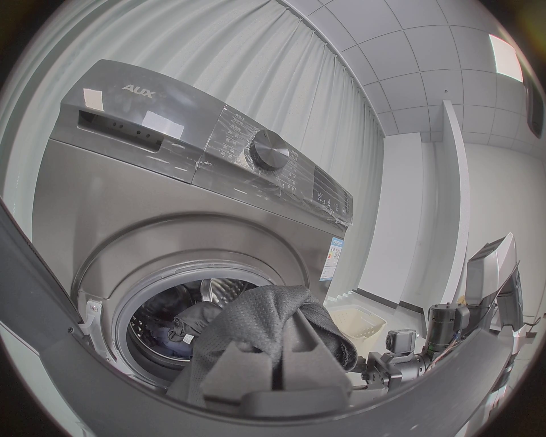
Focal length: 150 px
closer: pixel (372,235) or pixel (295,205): pixel (295,205)
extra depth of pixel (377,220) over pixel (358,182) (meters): 0.55
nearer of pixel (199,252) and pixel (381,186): pixel (199,252)
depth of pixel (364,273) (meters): 2.06
